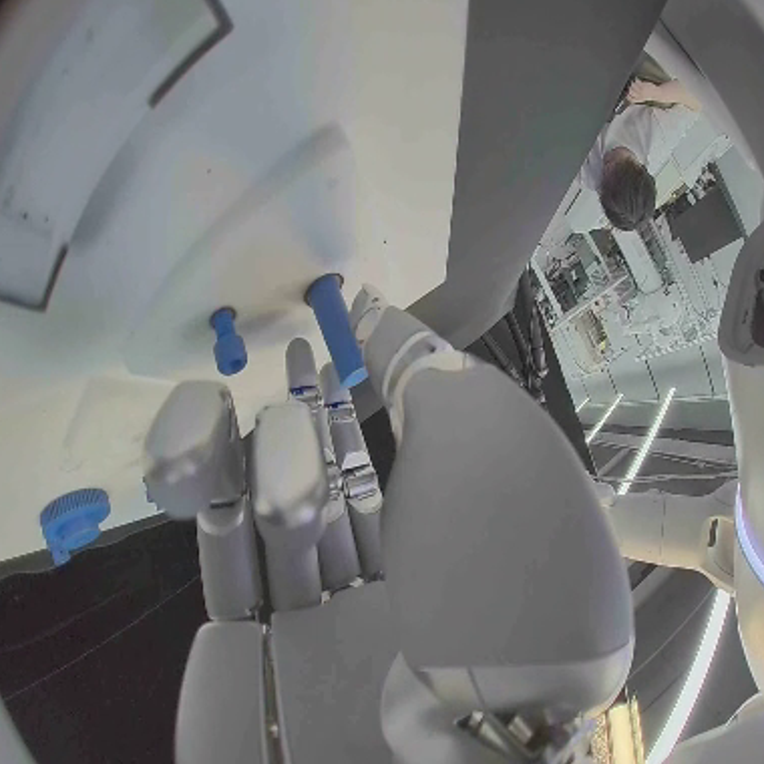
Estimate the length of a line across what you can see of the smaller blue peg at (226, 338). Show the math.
Actual span ≈ 2.4 cm
Opposite edges: (221, 308), (234, 375)
Span in the image = √((234 − 221)² + (375 − 308)²) = 68 px
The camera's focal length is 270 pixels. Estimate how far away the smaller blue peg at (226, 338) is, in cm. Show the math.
Depth = focal length × actual span ÷ span in the image = 270 × 2.4 ÷ 68 = 9.5 cm
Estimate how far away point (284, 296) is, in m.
0.116
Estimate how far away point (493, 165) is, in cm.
12.5
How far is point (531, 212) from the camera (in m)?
0.203
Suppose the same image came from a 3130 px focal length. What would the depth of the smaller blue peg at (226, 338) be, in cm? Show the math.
Depth = focal length × actual span ÷ span in the image = 3130 × 2.4 ÷ 68 = 110.5 cm
